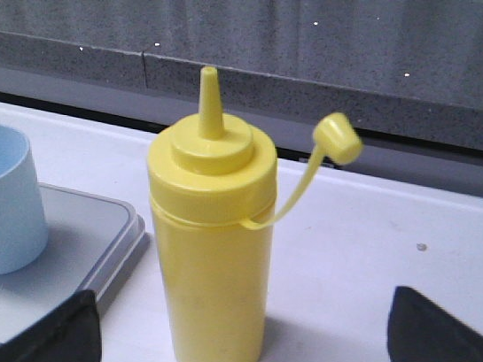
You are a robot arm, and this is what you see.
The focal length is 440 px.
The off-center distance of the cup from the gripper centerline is 0.151 metres to the left.
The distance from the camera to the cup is 0.271 metres.
